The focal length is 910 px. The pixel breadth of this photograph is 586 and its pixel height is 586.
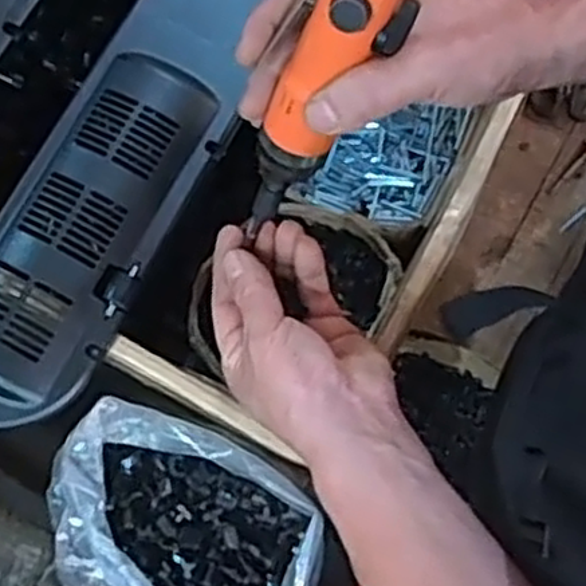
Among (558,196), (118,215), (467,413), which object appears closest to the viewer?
(118,215)

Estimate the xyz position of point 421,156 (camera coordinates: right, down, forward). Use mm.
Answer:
(108, -115, 763)

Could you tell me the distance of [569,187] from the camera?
884 mm

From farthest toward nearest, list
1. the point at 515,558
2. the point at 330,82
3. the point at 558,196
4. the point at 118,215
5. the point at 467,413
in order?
the point at 558,196 → the point at 467,413 → the point at 118,215 → the point at 515,558 → the point at 330,82

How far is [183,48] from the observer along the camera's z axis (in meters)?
0.64

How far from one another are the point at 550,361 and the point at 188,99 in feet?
0.97

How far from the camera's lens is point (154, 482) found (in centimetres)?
63.3

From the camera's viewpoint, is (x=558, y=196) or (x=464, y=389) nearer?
(x=464, y=389)

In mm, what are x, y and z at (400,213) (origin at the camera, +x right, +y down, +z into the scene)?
(89, -67, 762)

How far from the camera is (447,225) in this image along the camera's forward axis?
0.64 meters

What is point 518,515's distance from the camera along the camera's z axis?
496 millimetres

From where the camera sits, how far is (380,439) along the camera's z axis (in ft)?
1.69

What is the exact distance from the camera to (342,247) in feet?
2.44

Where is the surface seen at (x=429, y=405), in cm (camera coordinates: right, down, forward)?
(11.4, 9.3, 79.1)

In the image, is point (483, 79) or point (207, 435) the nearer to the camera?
point (483, 79)

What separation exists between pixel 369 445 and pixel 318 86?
19.5 cm

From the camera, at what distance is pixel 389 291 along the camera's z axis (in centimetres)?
72.2

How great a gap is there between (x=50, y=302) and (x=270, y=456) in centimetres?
17.7

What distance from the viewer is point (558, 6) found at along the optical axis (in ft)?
1.48

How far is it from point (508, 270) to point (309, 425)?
411 millimetres

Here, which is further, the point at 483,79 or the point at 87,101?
the point at 87,101

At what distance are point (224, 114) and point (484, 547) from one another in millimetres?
325
